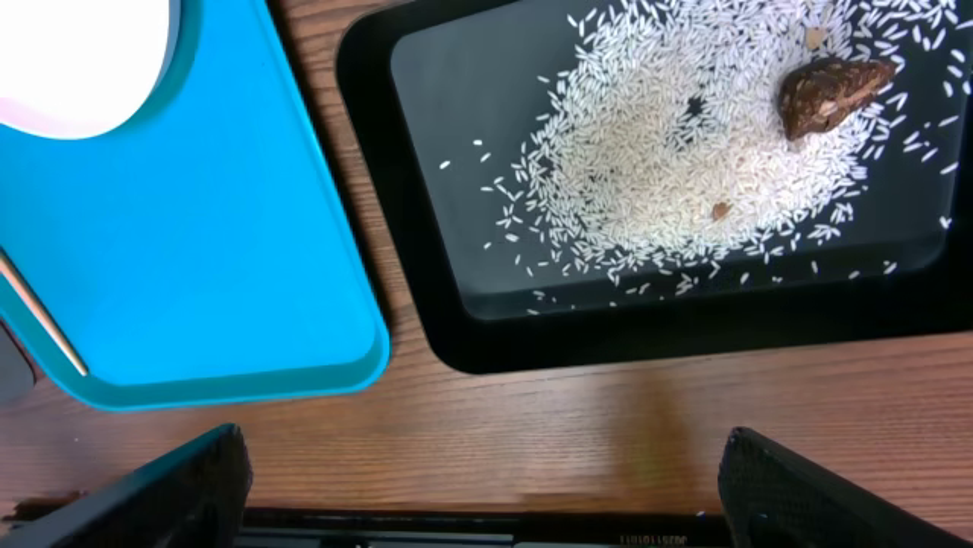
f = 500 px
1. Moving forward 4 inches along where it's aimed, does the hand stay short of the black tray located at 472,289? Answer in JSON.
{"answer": true}
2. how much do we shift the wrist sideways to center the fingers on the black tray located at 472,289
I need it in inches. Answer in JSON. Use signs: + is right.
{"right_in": -0.3}
